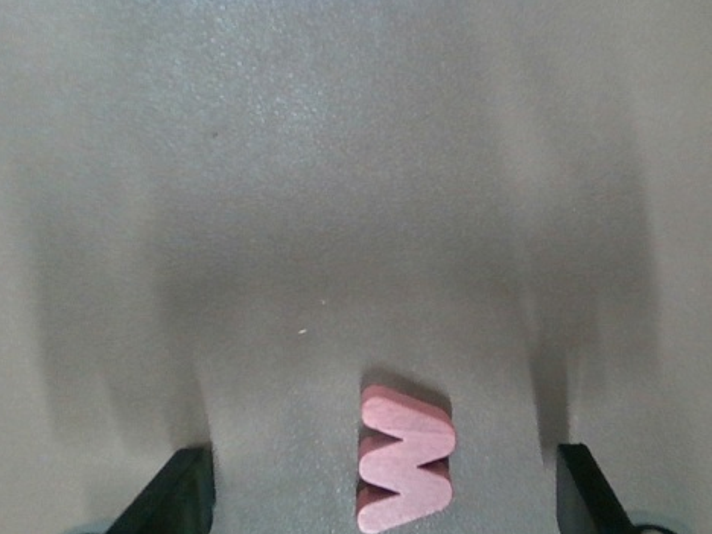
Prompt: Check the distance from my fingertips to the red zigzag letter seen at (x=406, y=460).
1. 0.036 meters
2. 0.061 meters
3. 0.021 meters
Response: 3

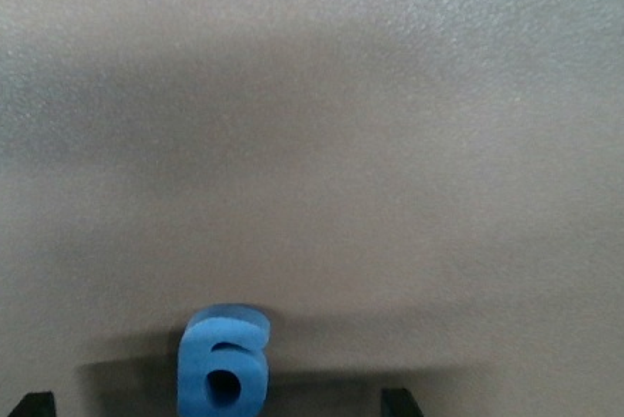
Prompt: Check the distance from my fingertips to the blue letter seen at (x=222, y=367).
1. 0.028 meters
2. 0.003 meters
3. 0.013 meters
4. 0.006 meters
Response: 1

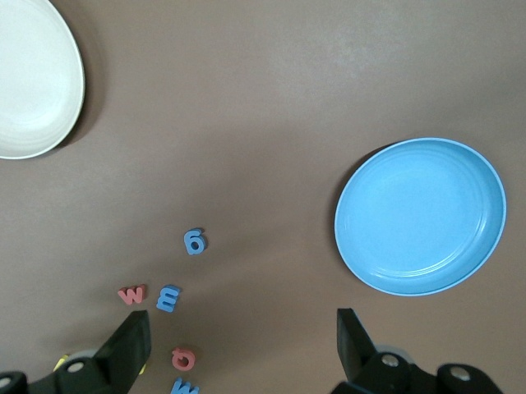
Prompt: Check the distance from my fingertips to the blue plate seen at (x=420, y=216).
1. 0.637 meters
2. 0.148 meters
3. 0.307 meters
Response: 3

